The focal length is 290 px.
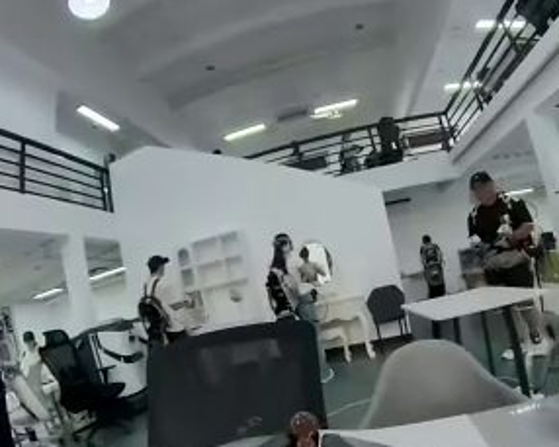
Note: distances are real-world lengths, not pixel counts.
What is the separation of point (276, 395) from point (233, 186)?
3313 millimetres

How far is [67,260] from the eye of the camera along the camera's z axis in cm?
325.8

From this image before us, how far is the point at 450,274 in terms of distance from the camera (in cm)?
436.0

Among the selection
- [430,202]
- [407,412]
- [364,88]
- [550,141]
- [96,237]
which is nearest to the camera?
[407,412]

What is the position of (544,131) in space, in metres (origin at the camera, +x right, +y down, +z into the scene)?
(2.485, -1.048, 2.281)

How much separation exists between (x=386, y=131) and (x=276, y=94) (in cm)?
244.8

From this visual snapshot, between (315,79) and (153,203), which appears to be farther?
(315,79)

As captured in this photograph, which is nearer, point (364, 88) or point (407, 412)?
point (407, 412)

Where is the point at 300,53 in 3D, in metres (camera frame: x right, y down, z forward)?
(0.326, -3.176, 5.406)

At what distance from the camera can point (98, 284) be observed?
4.08 meters

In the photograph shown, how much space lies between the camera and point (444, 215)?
454.8 cm

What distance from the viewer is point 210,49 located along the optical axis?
5.04 metres

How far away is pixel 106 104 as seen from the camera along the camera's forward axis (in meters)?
4.63

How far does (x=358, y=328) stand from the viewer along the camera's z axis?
3.02 metres

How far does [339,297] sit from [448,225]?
2.64 metres

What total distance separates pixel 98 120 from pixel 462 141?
5.68 m

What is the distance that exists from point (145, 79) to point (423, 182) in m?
5.25

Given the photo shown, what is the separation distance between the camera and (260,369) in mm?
577

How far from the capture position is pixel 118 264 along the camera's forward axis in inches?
161.87

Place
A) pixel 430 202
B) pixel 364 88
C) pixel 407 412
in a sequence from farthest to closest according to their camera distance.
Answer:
pixel 364 88 > pixel 430 202 > pixel 407 412

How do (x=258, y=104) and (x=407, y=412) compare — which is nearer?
(x=407, y=412)

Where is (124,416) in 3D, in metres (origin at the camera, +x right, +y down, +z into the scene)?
(-1.635, 1.842, 2.400)

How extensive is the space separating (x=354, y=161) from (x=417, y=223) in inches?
57.25
